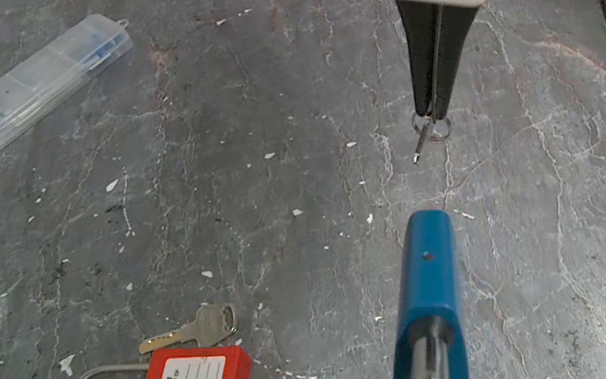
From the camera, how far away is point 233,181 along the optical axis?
0.378 meters

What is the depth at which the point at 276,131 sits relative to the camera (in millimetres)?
395

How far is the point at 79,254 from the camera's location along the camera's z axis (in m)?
0.375

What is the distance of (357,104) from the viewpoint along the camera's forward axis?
1.284 ft

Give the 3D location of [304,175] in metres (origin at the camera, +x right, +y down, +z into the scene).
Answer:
(0.005, -0.010, 0.368)

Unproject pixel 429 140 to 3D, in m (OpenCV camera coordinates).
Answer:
(0.089, -0.032, 0.358)

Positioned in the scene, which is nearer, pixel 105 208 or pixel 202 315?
pixel 202 315

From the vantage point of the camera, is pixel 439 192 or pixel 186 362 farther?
pixel 439 192

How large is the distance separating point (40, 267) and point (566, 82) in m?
0.365

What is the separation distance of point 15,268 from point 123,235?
6.3cm

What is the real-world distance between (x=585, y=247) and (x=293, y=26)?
289 millimetres

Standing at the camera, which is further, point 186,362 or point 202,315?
point 202,315

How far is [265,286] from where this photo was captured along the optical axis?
13.00 inches

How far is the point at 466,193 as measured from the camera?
328 millimetres

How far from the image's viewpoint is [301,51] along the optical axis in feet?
1.432

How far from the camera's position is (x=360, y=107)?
1.278 feet

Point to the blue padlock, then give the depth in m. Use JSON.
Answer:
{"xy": [427, 275], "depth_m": 0.104}

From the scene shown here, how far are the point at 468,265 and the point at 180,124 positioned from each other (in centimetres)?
23.3
